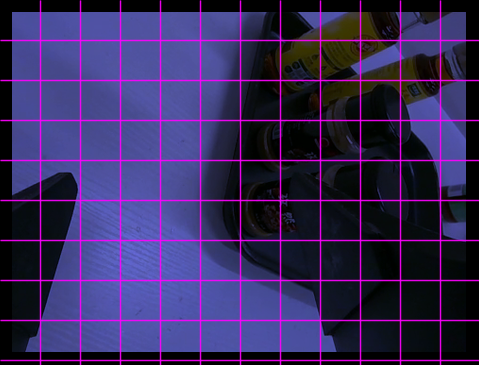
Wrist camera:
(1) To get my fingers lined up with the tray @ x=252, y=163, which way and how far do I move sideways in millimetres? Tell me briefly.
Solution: 52 millimeters to the right.
